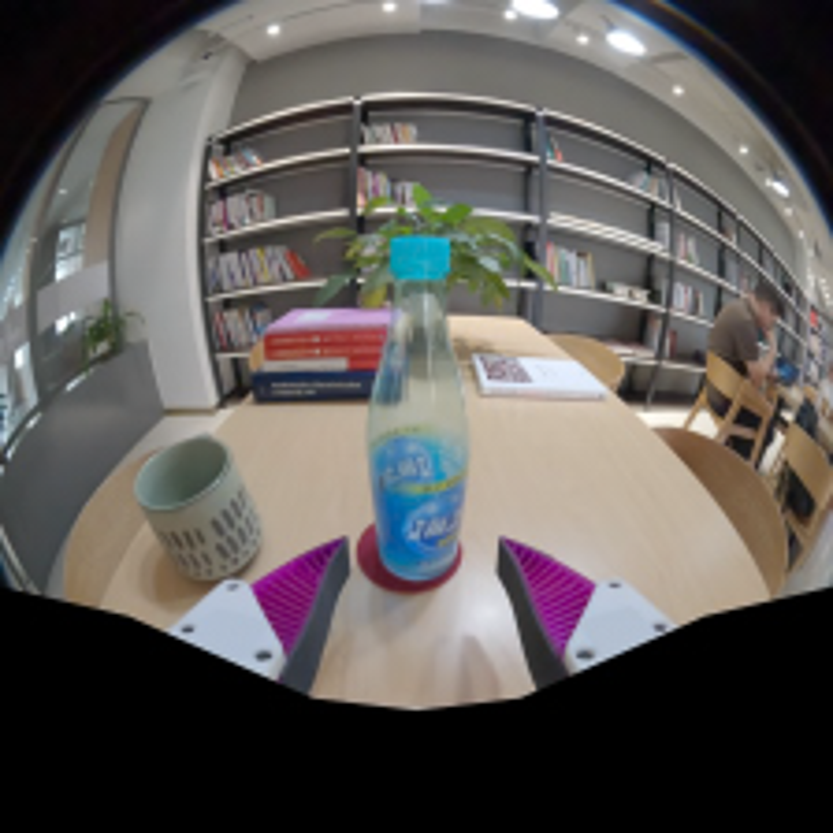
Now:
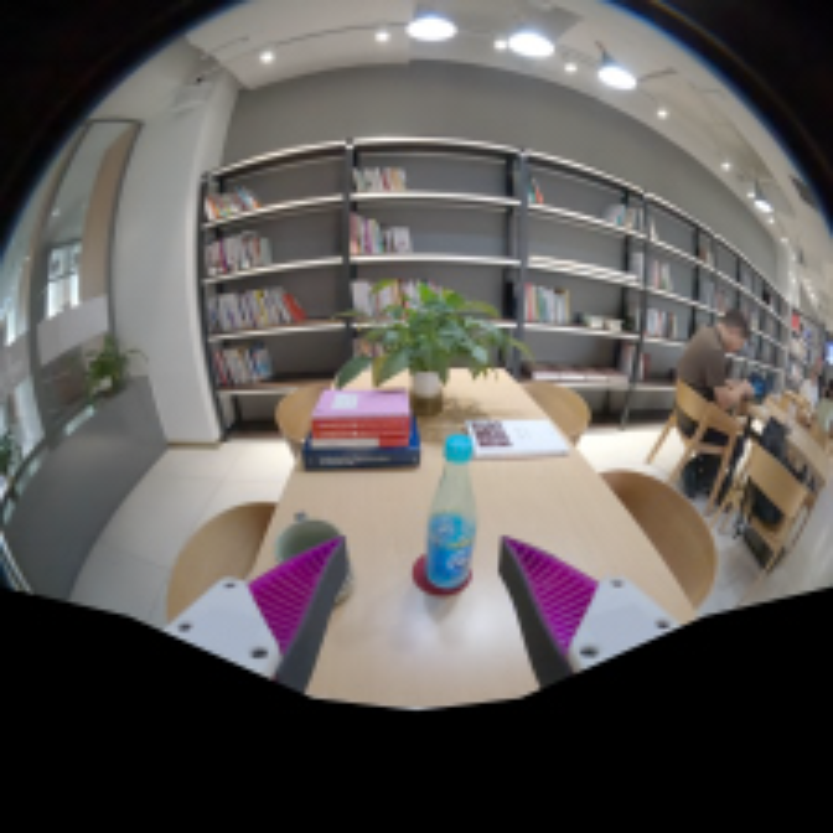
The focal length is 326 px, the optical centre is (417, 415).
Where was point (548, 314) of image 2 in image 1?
[570, 277]
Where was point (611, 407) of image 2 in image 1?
[636, 384]
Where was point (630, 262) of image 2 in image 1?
[655, 231]
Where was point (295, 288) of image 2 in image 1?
[299, 246]
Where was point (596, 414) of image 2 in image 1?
[622, 388]
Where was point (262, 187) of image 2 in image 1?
[266, 147]
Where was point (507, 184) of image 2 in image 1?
[525, 142]
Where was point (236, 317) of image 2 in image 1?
[236, 276]
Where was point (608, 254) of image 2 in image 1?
[632, 222]
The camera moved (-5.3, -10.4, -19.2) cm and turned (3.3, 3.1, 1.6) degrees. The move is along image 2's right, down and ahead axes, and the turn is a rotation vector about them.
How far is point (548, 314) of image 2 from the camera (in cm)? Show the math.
In image 1: (570, 277)
Lens distortion: too large to triangulate
Depth by eye ≈ 208.7 cm
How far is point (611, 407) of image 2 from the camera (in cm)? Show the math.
In image 1: (636, 384)
Lens distortion: too large to triangulate
Depth by eye ≈ 262.9 cm
